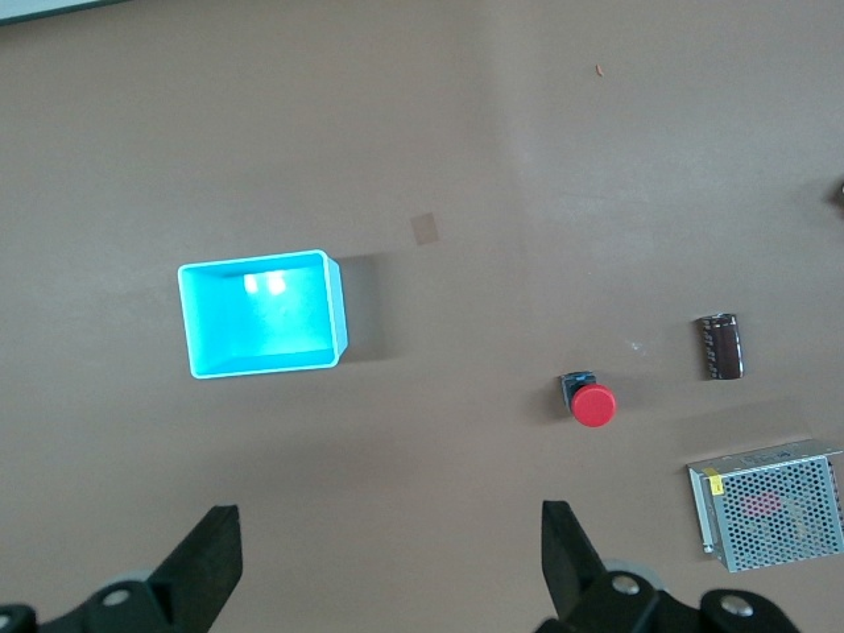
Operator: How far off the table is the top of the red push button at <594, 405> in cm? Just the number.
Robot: 7.3
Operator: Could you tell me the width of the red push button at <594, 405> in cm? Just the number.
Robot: 3.9
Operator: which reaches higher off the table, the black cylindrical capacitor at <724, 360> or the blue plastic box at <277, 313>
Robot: blue plastic box
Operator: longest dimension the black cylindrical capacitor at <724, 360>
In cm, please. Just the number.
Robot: 6.2
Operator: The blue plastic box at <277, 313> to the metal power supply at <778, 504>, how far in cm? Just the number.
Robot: 53.0
